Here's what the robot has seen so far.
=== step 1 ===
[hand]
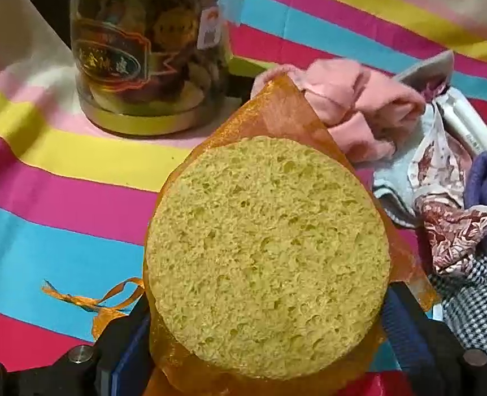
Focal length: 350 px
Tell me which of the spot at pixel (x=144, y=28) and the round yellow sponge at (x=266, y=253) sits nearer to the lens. round yellow sponge at (x=266, y=253)
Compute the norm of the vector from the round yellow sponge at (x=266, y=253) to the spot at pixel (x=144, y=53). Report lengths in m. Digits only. 0.172
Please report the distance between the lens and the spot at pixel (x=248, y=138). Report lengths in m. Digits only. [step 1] 0.107
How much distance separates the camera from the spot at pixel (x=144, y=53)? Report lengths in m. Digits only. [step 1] 0.208
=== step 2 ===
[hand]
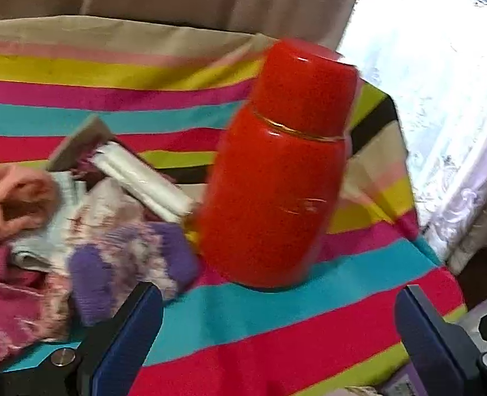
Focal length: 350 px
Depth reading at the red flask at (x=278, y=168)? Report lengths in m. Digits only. 0.276
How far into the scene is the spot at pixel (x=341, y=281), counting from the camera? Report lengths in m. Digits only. 0.379
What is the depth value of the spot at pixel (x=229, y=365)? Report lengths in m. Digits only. 0.270
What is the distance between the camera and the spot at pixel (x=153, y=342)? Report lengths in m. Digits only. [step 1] 0.090
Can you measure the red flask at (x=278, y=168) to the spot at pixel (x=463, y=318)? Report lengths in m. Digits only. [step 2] 0.312
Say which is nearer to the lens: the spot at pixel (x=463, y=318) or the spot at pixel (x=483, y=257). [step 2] spot at pixel (x=463, y=318)
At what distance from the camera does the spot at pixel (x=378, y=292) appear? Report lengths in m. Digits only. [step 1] 0.097
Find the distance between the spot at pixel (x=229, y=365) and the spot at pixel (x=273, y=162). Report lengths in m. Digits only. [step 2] 0.174
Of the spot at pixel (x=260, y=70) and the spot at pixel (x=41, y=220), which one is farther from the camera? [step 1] spot at pixel (x=260, y=70)
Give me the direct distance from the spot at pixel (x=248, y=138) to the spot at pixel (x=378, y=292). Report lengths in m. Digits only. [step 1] 0.062
